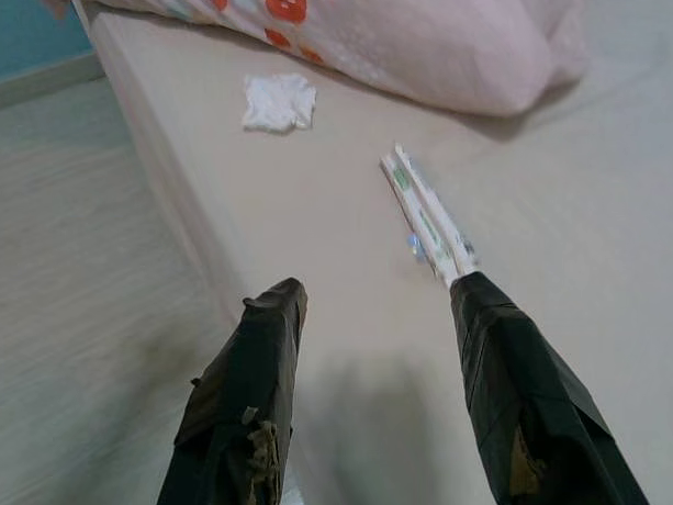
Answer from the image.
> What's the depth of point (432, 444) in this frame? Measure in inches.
11in
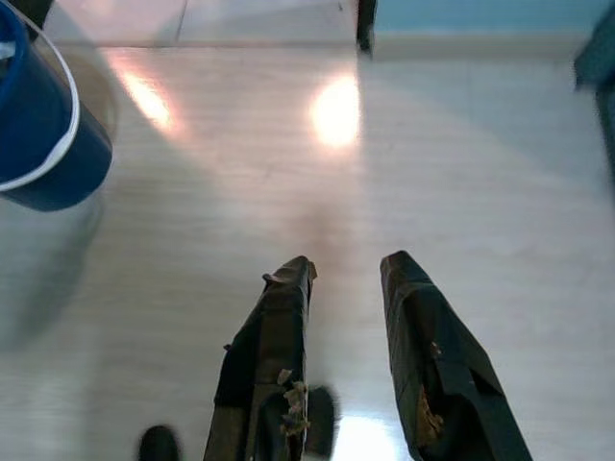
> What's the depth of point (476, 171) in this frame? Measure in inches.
31in
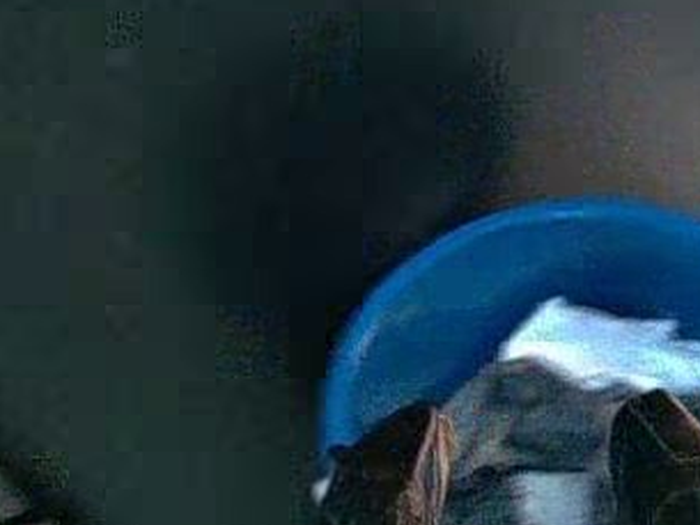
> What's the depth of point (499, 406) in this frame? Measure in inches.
23in
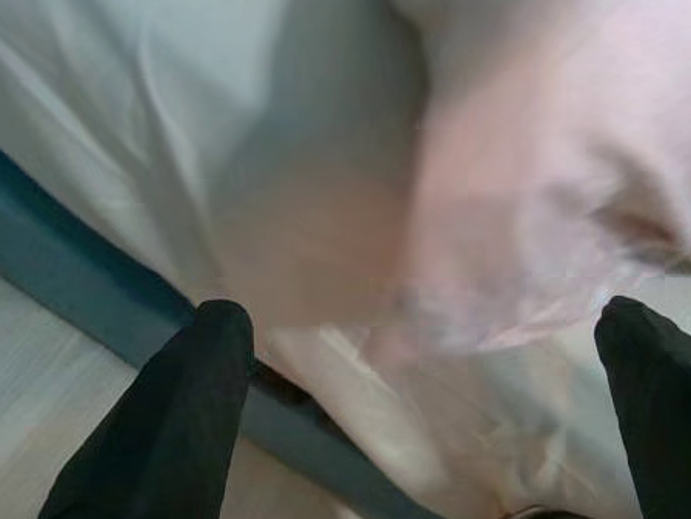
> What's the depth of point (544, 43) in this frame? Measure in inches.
6in
